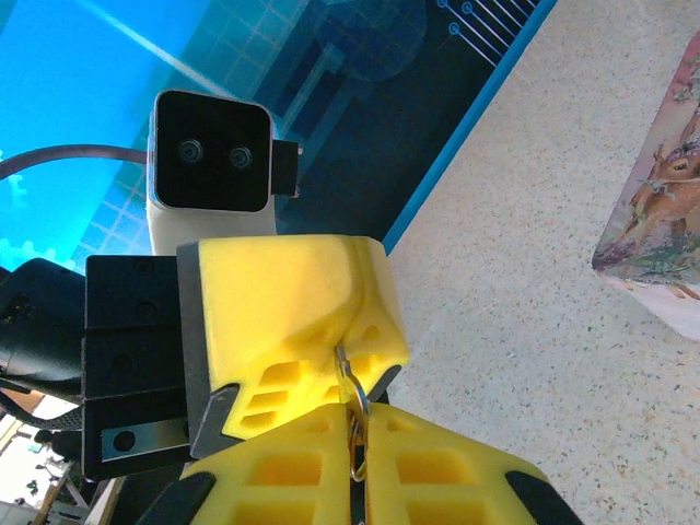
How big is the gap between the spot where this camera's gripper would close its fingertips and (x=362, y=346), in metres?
0.017

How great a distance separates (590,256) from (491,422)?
160 millimetres

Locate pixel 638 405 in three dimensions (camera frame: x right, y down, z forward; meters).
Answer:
(0.179, 0.086, 0.265)

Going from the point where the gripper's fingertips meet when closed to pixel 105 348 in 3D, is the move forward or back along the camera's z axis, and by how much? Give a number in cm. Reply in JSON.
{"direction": "forward", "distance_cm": 3.7}

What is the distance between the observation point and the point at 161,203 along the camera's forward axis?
0.150 meters

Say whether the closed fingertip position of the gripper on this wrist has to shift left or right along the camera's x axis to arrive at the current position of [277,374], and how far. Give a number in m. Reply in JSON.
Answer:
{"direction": "left", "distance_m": 0.018}

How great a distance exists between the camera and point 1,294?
0.179 meters

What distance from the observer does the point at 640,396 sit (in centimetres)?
26.6

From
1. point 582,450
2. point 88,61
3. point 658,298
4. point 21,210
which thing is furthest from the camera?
point 21,210

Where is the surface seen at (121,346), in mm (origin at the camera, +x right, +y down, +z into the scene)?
(-71, 25, 132)

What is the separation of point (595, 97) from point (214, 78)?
1.648 ft

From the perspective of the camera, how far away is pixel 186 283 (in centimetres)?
10.5

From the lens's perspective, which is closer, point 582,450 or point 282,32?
point 582,450

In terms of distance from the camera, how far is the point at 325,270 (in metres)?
0.086

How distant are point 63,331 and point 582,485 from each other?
305 mm

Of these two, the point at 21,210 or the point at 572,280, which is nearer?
the point at 572,280

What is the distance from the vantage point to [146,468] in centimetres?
13.3

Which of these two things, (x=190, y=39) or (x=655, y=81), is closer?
(x=655, y=81)

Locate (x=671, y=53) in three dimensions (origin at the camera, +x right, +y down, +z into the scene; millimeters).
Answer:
(292, -196, 388)

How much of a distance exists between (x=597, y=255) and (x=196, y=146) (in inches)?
8.47

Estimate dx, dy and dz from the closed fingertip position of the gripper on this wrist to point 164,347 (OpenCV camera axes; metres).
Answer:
(-0.062, -0.009, 0.044)

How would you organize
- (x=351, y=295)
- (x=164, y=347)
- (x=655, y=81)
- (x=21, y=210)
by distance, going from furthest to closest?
1. (x=21, y=210)
2. (x=655, y=81)
3. (x=164, y=347)
4. (x=351, y=295)

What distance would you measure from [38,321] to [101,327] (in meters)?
0.080

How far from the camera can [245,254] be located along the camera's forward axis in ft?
0.299

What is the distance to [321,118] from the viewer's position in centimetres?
67.9

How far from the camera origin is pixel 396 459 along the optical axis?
0.069 m

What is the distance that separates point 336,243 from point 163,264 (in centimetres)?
8.2
